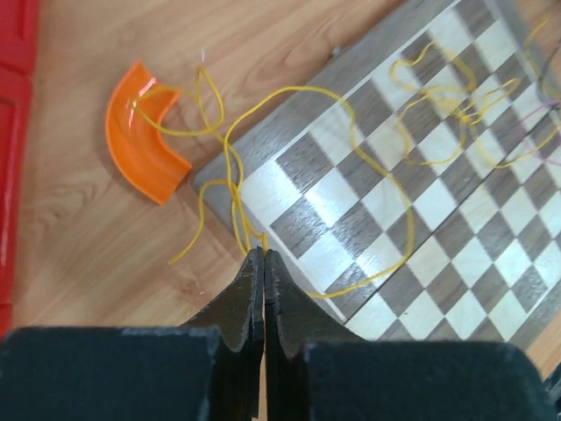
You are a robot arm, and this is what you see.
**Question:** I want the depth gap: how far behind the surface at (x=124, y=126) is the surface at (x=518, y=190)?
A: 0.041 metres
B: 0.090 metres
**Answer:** B: 0.090 metres

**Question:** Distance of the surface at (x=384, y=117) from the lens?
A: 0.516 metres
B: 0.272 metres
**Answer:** B: 0.272 metres

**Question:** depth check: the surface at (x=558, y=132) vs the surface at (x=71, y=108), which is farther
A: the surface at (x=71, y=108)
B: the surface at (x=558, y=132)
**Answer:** B: the surface at (x=558, y=132)

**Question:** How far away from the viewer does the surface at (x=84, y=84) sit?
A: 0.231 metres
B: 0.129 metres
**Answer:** A: 0.231 metres

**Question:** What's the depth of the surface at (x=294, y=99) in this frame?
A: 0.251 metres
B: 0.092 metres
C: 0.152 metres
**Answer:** A: 0.251 metres

